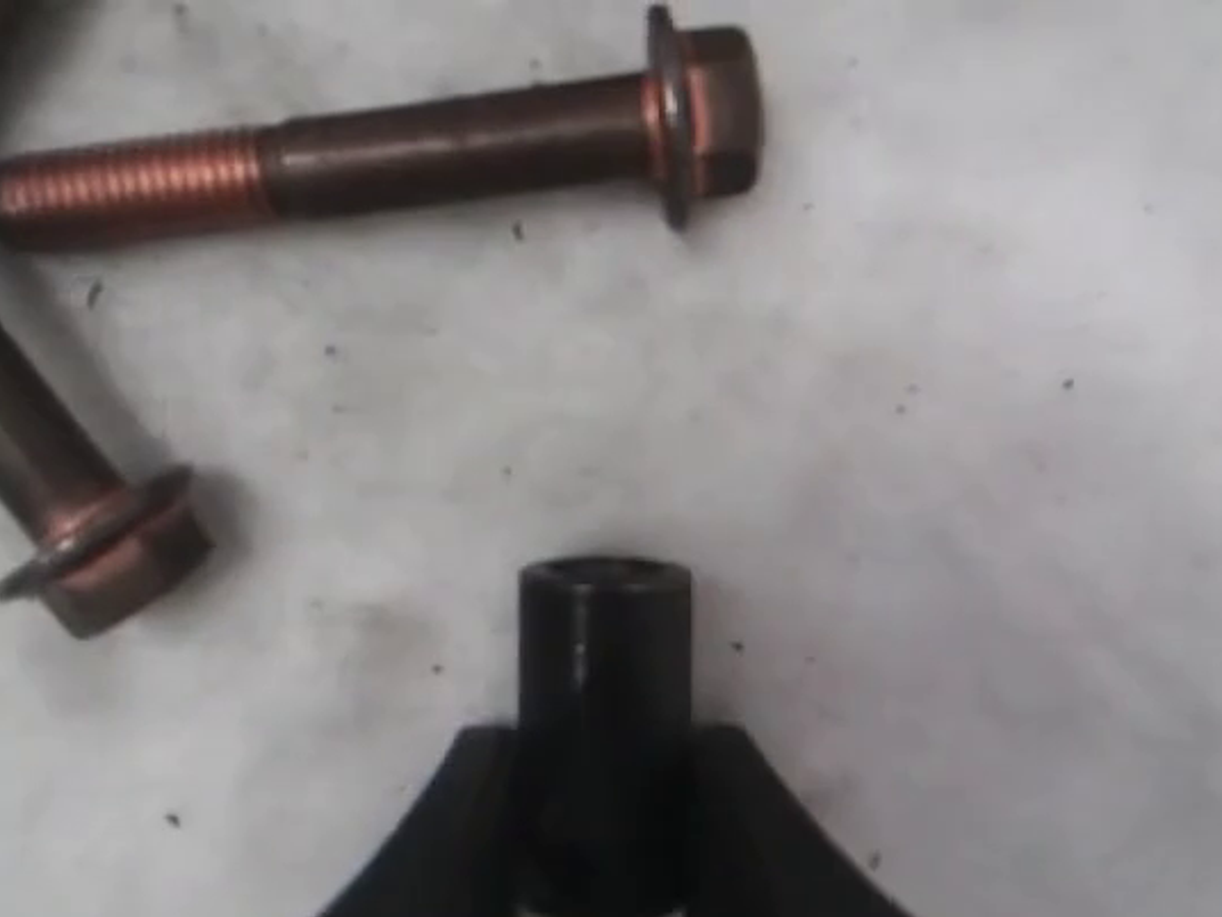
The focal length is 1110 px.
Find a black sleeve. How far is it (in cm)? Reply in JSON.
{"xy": [603, 662], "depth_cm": 10.8}
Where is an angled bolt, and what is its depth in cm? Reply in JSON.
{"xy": [19, 420], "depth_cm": 10.8}
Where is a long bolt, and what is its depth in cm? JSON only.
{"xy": [375, 149], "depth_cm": 11.1}
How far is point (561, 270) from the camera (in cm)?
12.6
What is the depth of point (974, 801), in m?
0.139
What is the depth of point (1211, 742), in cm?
13.9
